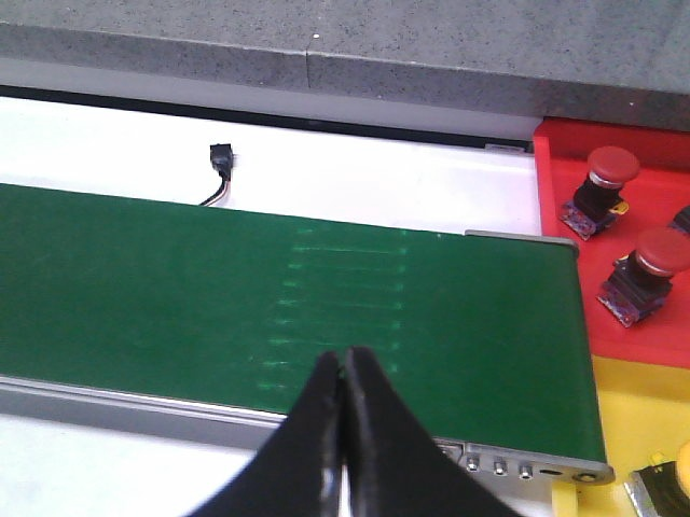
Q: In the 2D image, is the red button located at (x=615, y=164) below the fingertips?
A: No.
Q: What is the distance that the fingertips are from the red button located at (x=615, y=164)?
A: Something like 370 mm.
